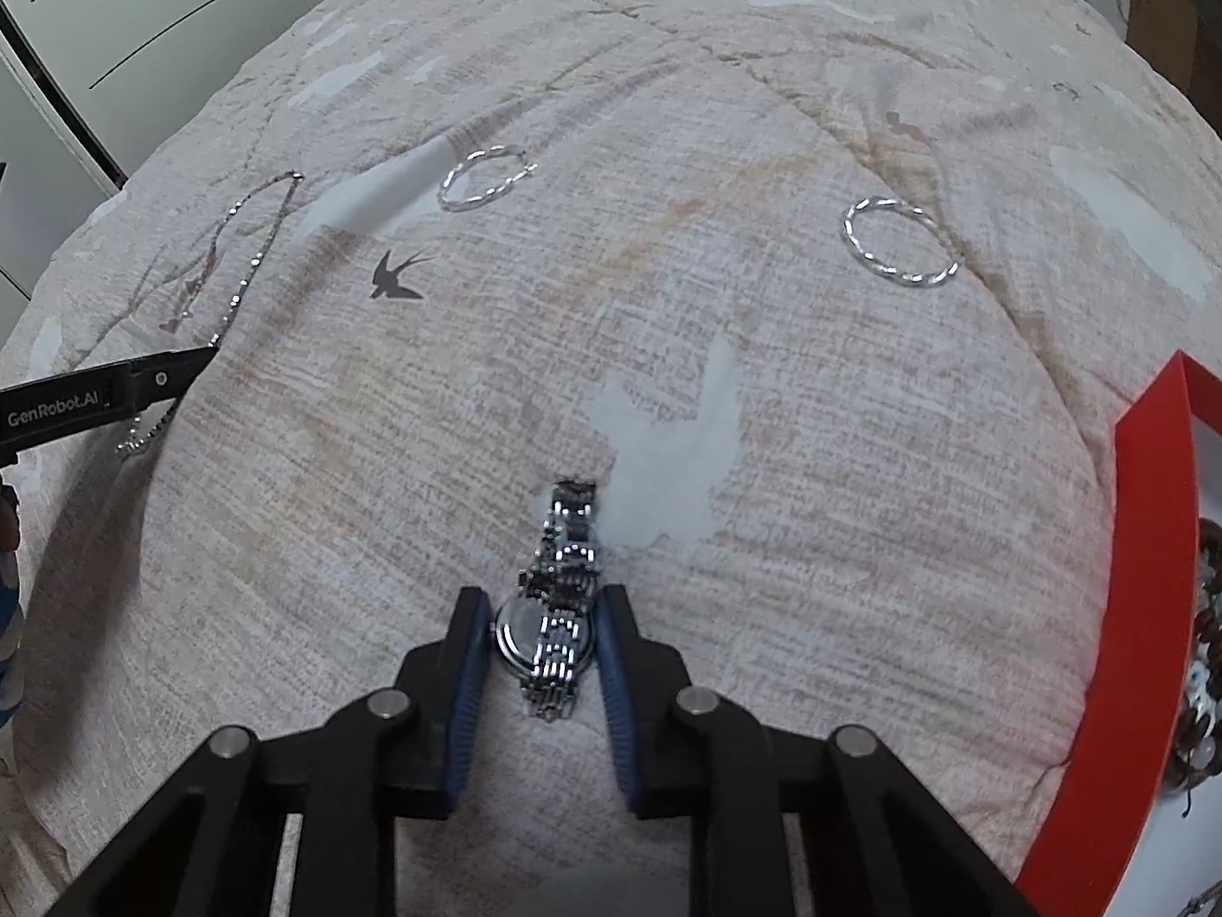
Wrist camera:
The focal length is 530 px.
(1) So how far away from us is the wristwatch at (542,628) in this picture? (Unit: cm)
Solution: The estimated depth of the wristwatch at (542,628) from the camera is 10 cm.
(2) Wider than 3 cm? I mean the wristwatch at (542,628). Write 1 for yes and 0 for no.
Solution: 0
